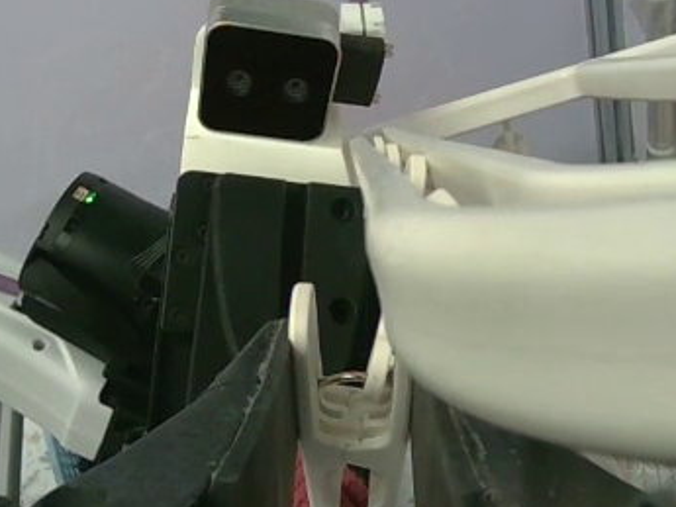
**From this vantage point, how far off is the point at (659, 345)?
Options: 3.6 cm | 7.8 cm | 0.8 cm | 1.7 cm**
7.8 cm

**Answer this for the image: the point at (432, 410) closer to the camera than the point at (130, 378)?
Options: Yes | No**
Yes

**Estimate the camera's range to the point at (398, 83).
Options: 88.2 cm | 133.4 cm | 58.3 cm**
88.2 cm

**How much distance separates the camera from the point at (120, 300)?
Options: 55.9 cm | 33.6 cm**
33.6 cm

